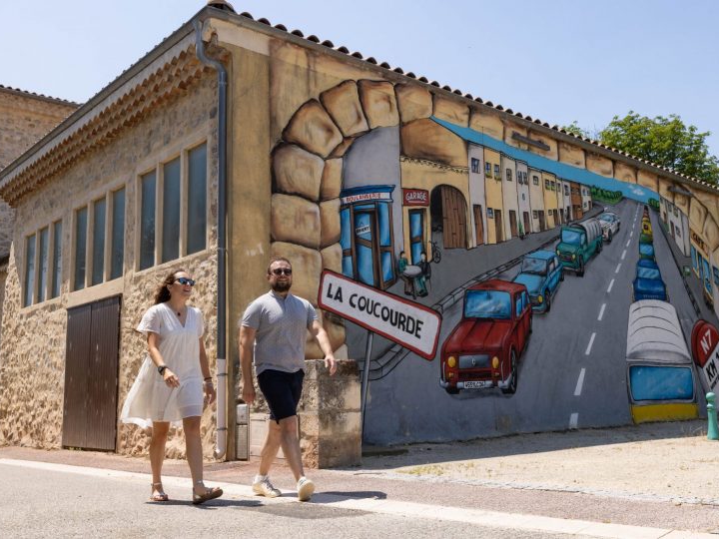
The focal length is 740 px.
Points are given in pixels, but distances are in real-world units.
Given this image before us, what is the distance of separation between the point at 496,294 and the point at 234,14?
6263mm

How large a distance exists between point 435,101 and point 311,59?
2696 mm

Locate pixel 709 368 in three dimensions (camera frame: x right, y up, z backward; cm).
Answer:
(837, -238, -1759)

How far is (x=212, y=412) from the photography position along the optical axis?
9281mm

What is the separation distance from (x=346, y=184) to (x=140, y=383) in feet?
19.7

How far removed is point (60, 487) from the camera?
639 centimetres

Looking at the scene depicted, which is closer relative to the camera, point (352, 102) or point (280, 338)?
point (280, 338)

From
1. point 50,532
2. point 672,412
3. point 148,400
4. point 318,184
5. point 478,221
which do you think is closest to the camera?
point 50,532

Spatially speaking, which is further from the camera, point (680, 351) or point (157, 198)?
point (680, 351)

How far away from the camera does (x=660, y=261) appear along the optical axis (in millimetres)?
17030

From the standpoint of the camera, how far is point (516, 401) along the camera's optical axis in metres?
12.6

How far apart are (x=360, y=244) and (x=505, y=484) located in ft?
17.5

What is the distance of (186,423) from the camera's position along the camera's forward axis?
17.6 ft

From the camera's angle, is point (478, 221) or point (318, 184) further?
point (478, 221)

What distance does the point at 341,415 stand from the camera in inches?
303

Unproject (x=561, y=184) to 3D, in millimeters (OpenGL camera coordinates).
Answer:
(4125, 1742, -15044)

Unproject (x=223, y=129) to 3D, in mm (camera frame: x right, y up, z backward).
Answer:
(-1772, 1825, -9663)

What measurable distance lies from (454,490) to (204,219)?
5.80m

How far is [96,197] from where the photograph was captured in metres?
13.1

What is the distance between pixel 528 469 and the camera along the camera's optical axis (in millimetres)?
7672

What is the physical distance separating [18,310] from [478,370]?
9.79 metres

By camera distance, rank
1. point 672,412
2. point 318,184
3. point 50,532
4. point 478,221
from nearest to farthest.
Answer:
point 50,532 < point 318,184 < point 478,221 < point 672,412

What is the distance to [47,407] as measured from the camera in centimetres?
1375
